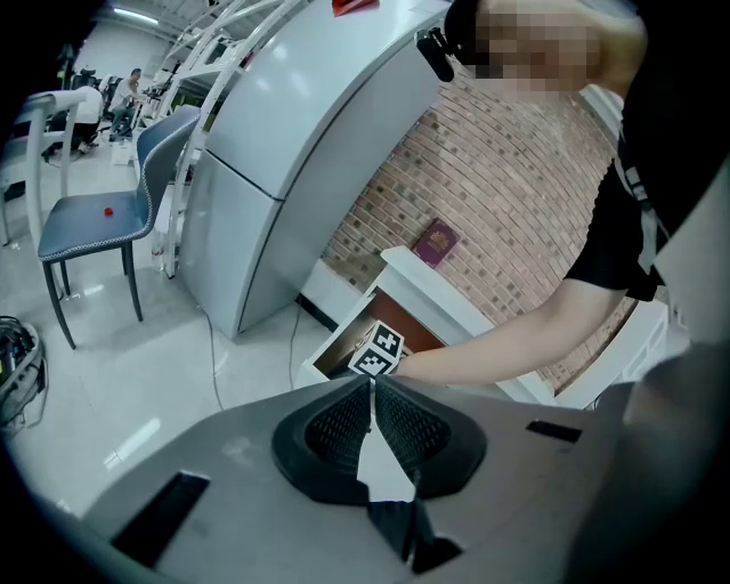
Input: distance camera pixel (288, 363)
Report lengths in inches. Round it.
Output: 31 in
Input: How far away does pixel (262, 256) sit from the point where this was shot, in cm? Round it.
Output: 52 cm
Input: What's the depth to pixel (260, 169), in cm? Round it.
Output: 37 cm
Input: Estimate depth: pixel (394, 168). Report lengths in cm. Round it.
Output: 80 cm
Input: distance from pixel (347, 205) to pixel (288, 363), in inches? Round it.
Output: 33 in
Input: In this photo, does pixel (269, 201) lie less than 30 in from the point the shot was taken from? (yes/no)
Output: Yes
